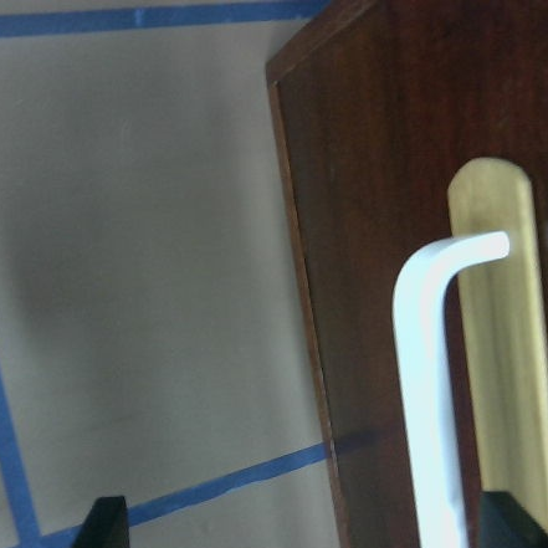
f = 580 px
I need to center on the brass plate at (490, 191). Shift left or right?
right
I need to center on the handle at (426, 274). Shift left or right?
right
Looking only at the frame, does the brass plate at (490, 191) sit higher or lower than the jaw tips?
higher
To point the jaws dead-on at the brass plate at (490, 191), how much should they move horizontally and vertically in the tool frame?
right by 55 mm, then up by 88 mm
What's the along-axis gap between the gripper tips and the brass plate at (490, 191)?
approximately 16 mm
